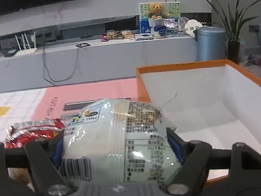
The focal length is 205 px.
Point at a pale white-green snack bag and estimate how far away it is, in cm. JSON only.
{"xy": [116, 139], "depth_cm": 8.7}
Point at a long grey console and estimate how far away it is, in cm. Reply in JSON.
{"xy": [73, 60], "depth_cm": 160.3}
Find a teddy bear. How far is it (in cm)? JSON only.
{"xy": [156, 10], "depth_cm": 165.6}
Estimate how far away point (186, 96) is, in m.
0.435
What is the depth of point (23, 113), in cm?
50.2
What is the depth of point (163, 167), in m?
0.081
